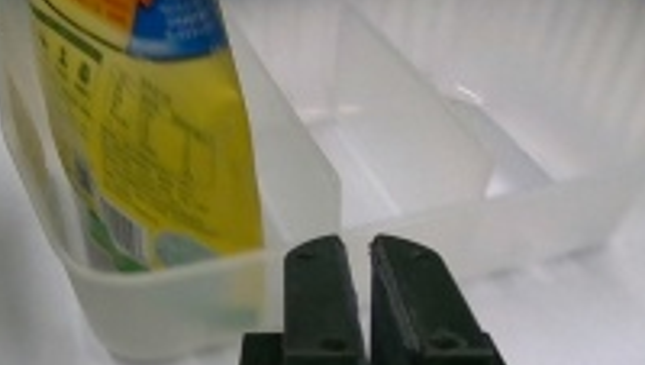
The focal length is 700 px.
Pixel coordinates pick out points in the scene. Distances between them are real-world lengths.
The straight-line distance between the spot at pixel (246, 163) and the spot at pixel (540, 327) is 14 centimeters.
Of the spot at pixel (233, 266) and the spot at pixel (327, 337), the one with the larger depth is the spot at pixel (233, 266).
The spot at pixel (233, 266) lies at a distance from the spot at pixel (614, 318) of about 15 centimeters.
